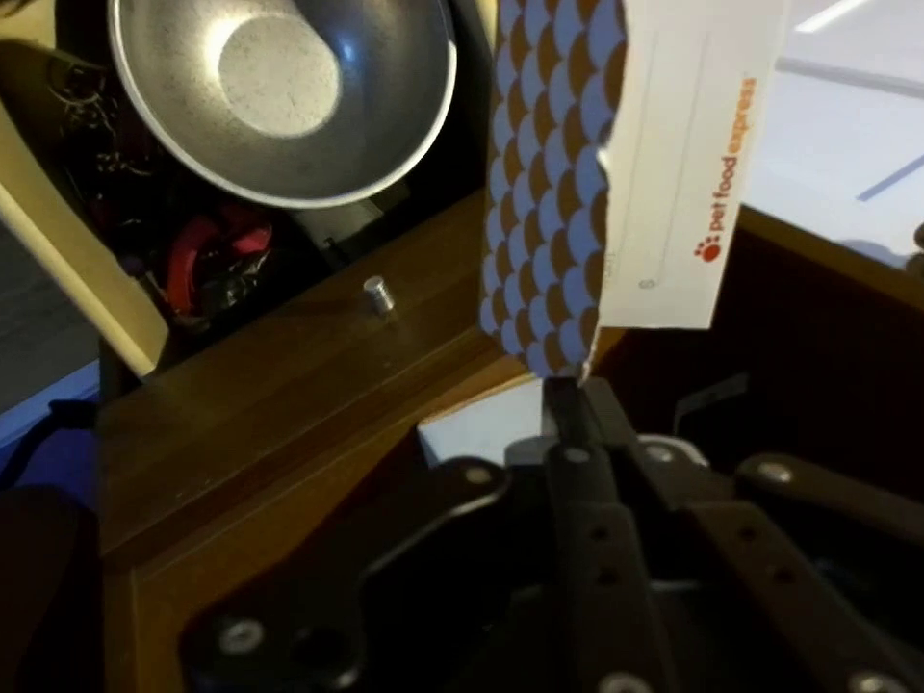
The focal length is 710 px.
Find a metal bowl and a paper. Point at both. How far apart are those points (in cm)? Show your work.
Metal bowl: pixel (279, 76), depth ~ 46.9 cm
Paper: pixel (680, 174), depth ~ 15.3 cm
Difference across the image ~ 21.7 cm
Depth difference = 46.9 - 15.3 = 31.6 cm
Distance = sqrt(difference across the image**2 + depth difference**2) = sqrt(21.7**2 + 31.6**2) = 38.3 cm
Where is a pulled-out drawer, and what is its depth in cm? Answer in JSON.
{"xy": [19, 212], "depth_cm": 37.2}
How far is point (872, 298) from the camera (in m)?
0.296
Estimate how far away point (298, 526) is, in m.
0.344
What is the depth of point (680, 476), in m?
0.122
